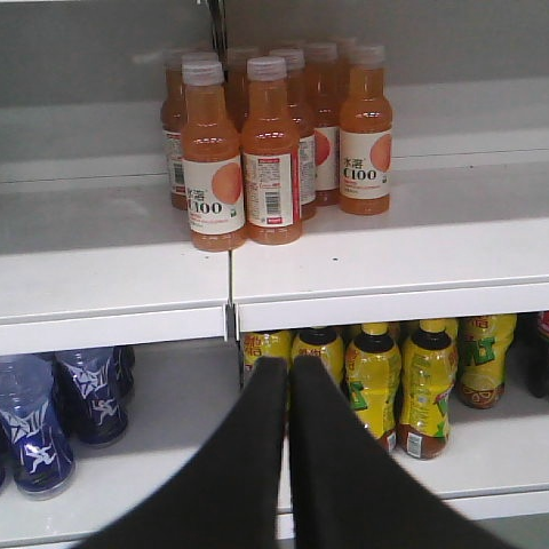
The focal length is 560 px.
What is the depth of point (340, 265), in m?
0.592
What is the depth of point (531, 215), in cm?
69.2
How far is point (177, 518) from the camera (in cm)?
6.3
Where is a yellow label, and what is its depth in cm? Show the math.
Pixel: (373, 372)
Edge pixels: (349, 389), (395, 392)
Apparent size = sqrt((395 - 349)**2 + (392 - 389)**2) = 46 px
Physical size ~ 5.6 cm
Distance from the camera = focal length * physical size / apparent size = 560 * 5.6 / 46 = 68.2 cm
